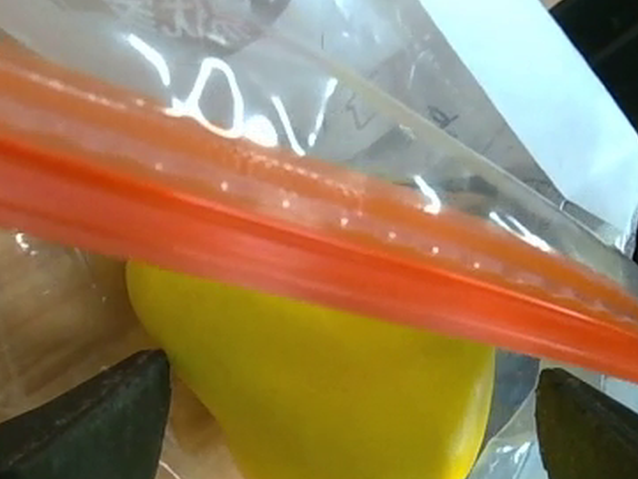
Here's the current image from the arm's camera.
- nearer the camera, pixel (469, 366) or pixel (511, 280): pixel (511, 280)
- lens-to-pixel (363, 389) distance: 0.136 m
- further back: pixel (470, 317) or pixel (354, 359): pixel (354, 359)
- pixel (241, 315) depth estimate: 0.136 m
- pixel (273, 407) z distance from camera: 0.138 m
